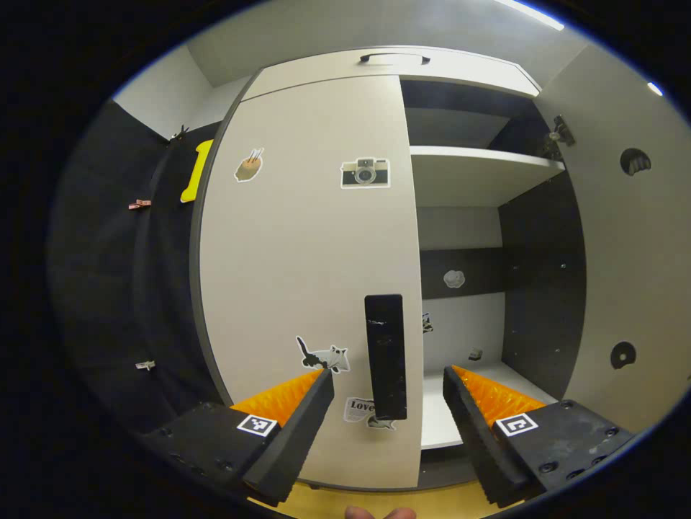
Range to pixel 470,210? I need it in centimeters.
around 47.8 cm

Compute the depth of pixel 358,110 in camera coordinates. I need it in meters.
around 0.231 m

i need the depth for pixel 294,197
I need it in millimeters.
around 232 mm

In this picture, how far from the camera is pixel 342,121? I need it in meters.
around 0.232 m

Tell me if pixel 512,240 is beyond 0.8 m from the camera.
nope

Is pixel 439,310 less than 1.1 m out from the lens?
yep

